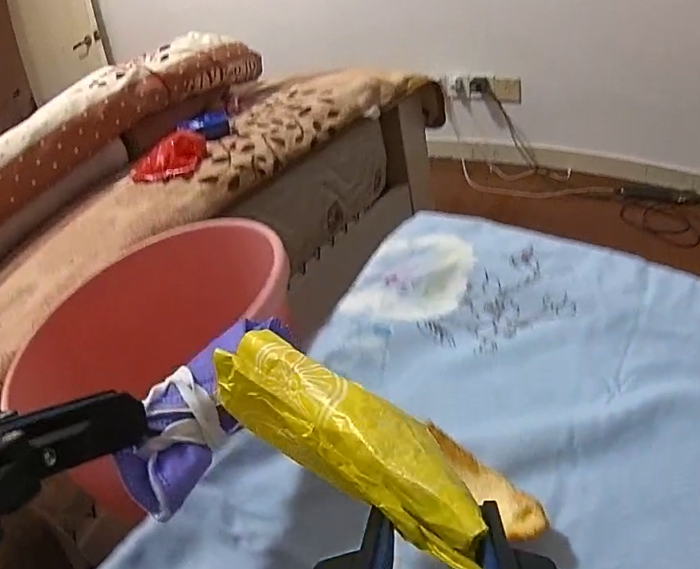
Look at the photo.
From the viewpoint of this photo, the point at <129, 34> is 7 feet away.
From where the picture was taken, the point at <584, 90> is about 5 feet away.
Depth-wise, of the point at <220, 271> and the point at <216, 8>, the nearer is the point at <220, 271>.
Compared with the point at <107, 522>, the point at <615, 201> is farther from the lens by 3 feet.
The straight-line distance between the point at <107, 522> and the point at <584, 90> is 5 feet.
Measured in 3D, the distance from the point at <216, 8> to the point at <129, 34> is 2 feet.
